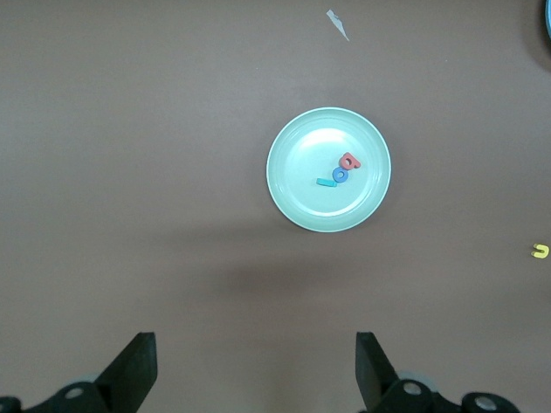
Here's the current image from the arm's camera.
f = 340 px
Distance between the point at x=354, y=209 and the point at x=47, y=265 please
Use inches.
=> 21.0 inches
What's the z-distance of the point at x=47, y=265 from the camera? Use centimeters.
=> 57.9 centimeters
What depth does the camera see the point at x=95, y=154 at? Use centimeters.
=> 55.3 centimeters
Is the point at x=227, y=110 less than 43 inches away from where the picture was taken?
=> yes
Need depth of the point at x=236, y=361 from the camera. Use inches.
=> 24.0 inches
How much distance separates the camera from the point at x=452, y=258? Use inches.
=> 23.1 inches
